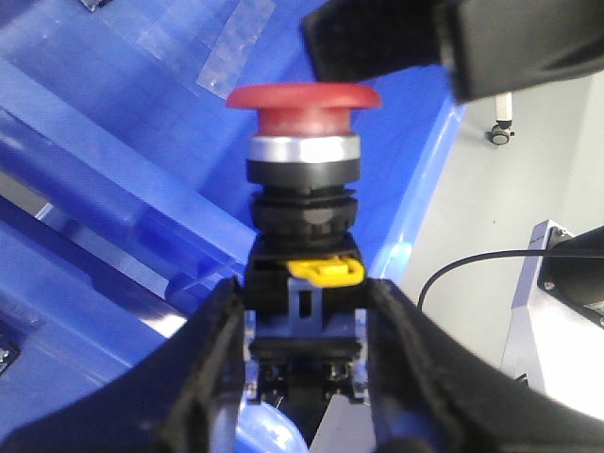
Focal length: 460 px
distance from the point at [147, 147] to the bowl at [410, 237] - Bowl not visible.
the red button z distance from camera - 4 inches.
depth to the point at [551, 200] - 47 inches.
